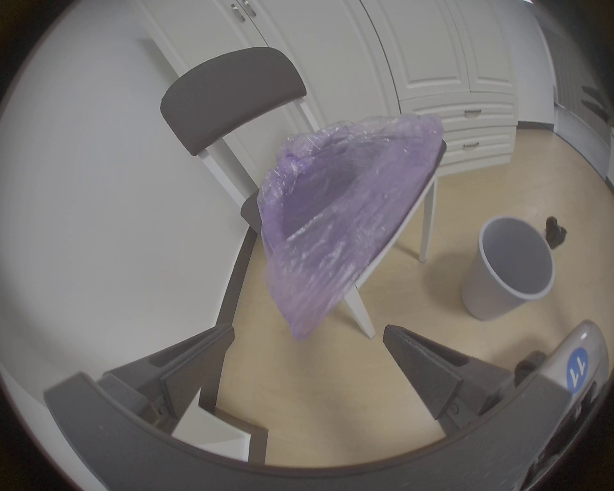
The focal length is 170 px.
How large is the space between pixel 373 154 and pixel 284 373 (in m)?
0.674

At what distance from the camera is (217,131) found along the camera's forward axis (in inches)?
12.35

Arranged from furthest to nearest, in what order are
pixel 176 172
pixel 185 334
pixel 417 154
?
pixel 176 172
pixel 185 334
pixel 417 154

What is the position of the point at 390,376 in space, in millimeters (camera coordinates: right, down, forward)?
(240, 375, 367)

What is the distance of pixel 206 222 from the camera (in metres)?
0.756

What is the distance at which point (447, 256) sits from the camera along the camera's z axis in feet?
1.634

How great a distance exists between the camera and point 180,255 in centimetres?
59.1

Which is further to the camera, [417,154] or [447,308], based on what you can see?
[447,308]

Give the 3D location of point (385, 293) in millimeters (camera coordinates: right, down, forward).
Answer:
(275, 166, 534)

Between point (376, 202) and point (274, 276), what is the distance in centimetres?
12.0

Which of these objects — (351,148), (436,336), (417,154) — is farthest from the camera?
(436,336)

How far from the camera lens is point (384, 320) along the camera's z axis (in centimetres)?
48.0

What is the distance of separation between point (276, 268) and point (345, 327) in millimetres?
474

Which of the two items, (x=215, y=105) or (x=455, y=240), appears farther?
(x=455, y=240)

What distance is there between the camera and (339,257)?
0.134 metres

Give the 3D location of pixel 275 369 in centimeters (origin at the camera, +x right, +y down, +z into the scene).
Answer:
(-11.4, 45.1, 51.6)

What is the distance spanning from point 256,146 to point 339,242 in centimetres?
78.4

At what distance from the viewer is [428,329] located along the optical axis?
39.8 centimetres

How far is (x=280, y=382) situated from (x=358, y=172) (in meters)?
0.659

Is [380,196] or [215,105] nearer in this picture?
[380,196]

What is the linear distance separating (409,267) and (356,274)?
0.539 meters

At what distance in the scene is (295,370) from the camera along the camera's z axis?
0.488 meters

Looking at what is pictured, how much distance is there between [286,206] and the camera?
24.9 centimetres
